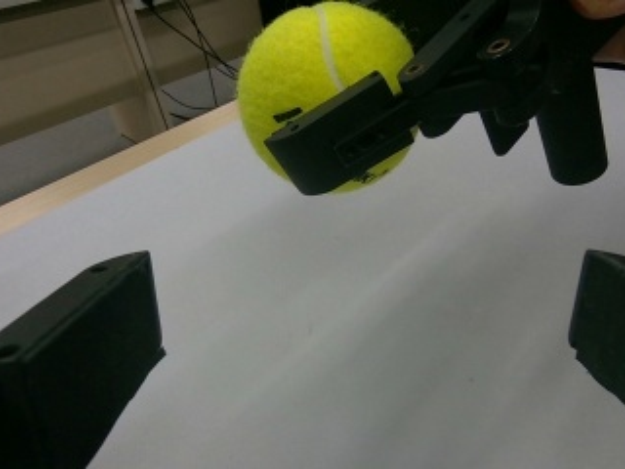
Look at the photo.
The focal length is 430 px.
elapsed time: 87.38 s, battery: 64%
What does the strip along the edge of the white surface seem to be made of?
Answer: Wood
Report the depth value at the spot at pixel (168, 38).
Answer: Around 1.436 m.
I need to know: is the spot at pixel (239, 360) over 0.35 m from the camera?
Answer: No.
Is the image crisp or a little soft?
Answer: The image is a little soft and grainy.
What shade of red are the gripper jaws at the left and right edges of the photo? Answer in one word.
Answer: Black
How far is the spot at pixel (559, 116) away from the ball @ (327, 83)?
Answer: Around 0.108 m.
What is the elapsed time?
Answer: 87.38 seconds
